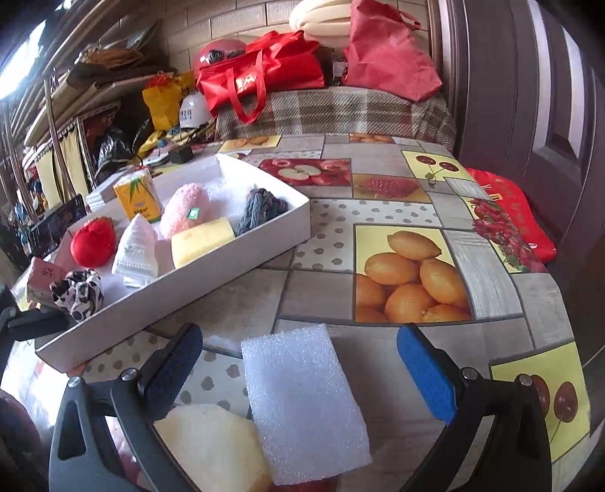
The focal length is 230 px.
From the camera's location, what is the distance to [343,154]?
0.404 meters

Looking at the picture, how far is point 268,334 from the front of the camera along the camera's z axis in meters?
0.155

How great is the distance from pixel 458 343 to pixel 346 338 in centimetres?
8.3

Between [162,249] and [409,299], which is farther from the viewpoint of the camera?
[162,249]

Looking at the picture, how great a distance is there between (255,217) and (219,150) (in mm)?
421

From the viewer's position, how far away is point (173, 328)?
0.523ft

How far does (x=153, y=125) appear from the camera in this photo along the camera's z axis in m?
0.761

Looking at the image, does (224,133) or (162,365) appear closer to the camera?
(162,365)

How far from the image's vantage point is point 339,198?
282 millimetres

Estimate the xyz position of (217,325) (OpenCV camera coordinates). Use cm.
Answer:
(-6.1, 5.1, 16.2)

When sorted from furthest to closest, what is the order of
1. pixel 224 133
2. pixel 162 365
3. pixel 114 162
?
pixel 114 162
pixel 224 133
pixel 162 365

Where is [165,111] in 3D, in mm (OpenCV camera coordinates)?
(-553, -599, 704)

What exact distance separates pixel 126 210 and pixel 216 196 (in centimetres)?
13.5

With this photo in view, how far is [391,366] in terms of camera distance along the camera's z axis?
12.8 centimetres

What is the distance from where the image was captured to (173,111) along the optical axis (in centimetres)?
72.8

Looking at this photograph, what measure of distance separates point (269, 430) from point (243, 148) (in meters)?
0.540

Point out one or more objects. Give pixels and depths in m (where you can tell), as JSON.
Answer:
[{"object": "tissue pack", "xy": [138, 199], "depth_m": 0.243}, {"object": "plaid-covered bench", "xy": [340, 110], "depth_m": 0.552}, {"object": "red ball", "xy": [93, 242]}, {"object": "brown door", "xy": [529, 114]}, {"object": "fruit-print cloth", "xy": [408, 265], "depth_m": 0.189}, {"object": "pale yellow sponge", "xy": [216, 443], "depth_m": 0.079}]

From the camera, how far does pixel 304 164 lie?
1.245ft
